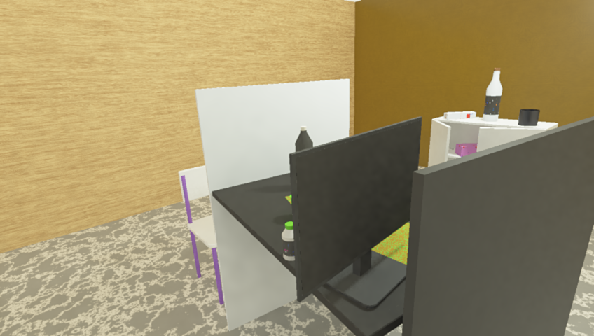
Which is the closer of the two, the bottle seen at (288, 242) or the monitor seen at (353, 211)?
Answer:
Going with the monitor.
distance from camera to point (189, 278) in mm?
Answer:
About 2334 mm.
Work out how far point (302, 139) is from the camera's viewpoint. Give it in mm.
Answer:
About 1464 mm.
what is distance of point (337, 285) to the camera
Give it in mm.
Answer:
It's roughly 823 mm from the lens.
